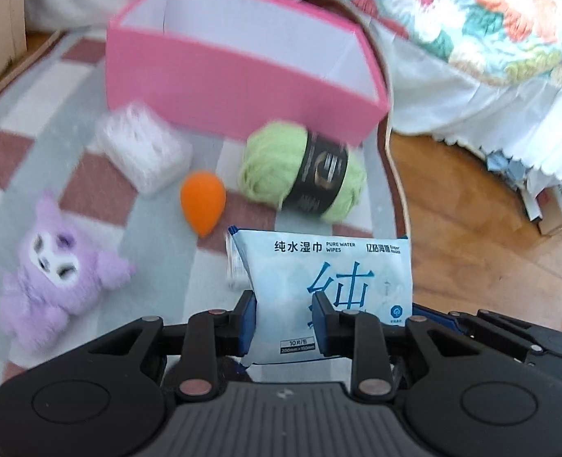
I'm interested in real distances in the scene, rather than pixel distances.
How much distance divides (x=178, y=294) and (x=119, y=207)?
9.4 cm

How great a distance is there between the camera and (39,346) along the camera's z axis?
0.520 feet

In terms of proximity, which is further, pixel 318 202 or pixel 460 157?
pixel 460 157

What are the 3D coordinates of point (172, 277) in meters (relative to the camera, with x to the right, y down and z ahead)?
(-0.089, 0.040, 0.238)

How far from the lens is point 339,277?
15.9cm

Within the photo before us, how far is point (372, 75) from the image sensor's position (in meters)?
0.344

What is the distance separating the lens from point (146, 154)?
0.254 meters

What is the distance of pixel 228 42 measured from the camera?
414 mm

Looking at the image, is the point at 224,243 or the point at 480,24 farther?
the point at 480,24

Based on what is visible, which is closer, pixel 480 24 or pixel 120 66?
pixel 120 66

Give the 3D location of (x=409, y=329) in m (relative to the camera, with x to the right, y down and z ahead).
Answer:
(0.041, 0.032, 0.088)

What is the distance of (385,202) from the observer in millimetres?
390

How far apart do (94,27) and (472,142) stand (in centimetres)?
74.0

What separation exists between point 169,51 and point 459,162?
0.590 m

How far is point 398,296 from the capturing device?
0.537ft

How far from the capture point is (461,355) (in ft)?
0.242

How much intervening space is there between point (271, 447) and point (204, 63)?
0.945 feet
